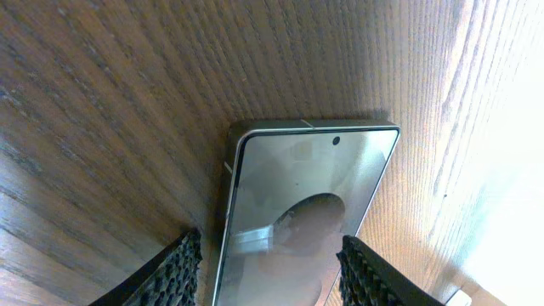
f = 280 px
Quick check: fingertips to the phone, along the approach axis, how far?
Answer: 1.8 cm.
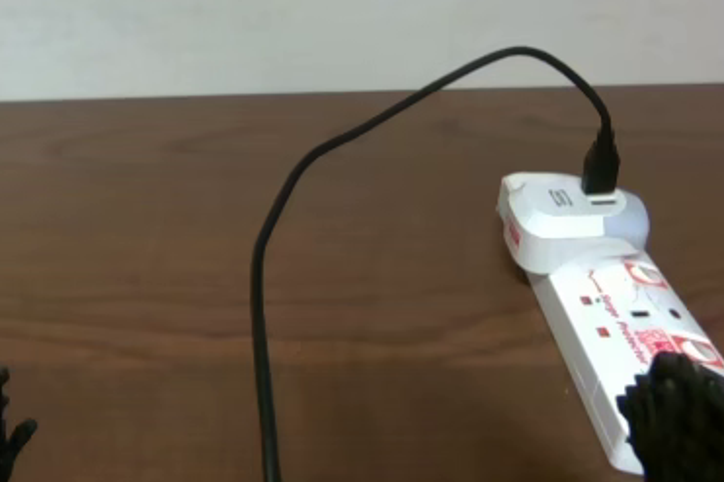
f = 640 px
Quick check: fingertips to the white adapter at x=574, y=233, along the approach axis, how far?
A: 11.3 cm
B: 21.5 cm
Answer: B
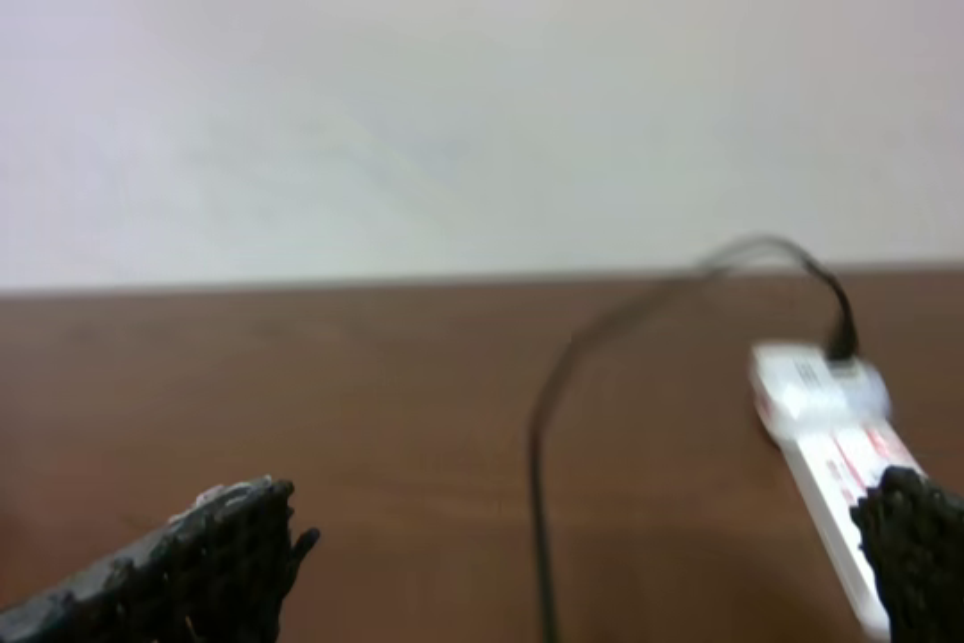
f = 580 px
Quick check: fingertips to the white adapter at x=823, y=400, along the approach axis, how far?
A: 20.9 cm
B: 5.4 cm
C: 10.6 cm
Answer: A
